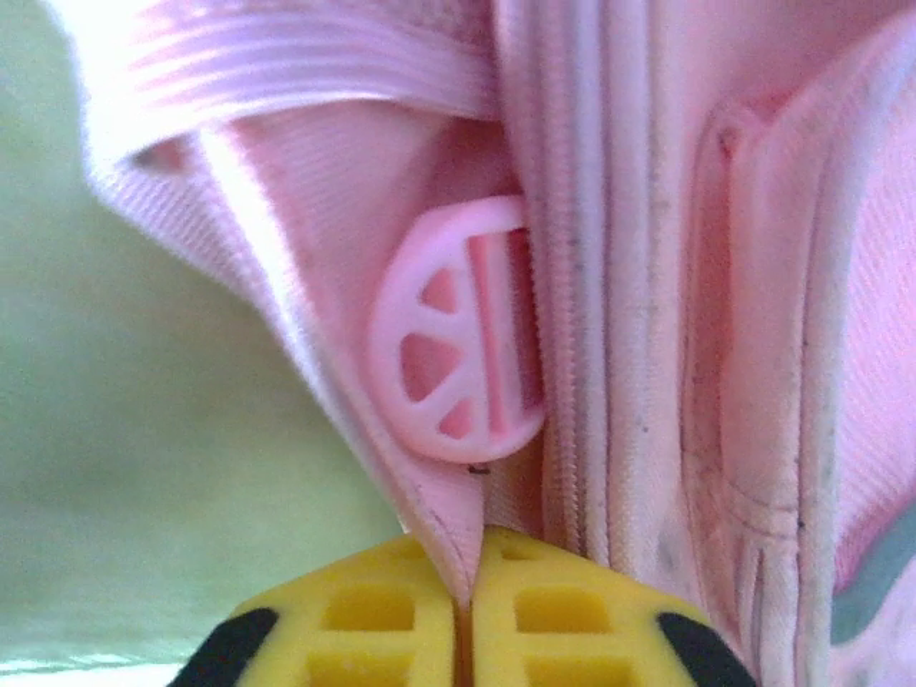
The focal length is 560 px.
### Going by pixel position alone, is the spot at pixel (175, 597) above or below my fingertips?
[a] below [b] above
a

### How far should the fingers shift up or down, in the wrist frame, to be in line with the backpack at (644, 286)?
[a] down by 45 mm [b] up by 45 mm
b

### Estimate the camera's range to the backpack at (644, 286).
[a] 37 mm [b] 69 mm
b

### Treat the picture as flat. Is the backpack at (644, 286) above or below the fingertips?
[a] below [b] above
b

